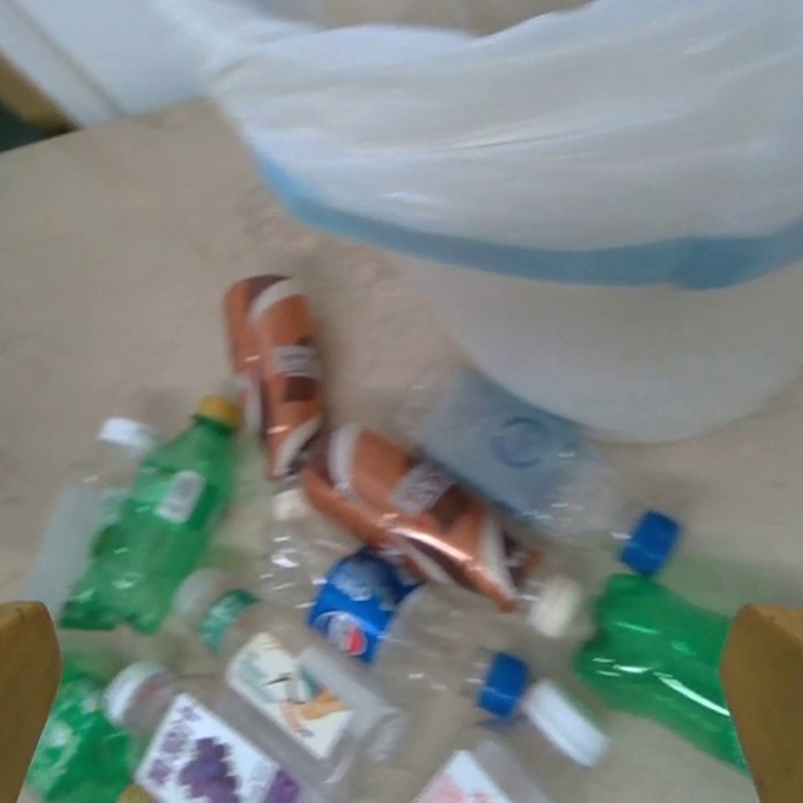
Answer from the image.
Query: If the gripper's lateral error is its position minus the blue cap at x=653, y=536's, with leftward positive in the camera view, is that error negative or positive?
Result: positive
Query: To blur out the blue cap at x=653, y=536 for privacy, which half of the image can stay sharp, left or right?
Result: left
